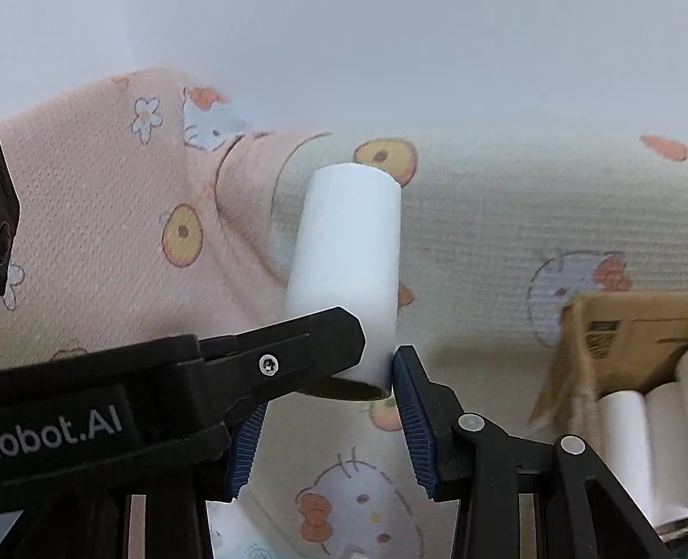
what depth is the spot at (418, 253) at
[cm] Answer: That's 31.0 cm.
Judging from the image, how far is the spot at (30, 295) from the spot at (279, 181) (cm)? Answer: Somewhere around 27.1 cm.
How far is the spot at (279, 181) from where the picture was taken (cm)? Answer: 32.5 cm, roughly.
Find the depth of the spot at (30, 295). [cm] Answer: Estimated at 23.5 cm.
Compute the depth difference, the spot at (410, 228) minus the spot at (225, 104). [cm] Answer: Approximately -7.9 cm.
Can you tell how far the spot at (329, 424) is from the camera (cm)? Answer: I'd estimate 33.8 cm.
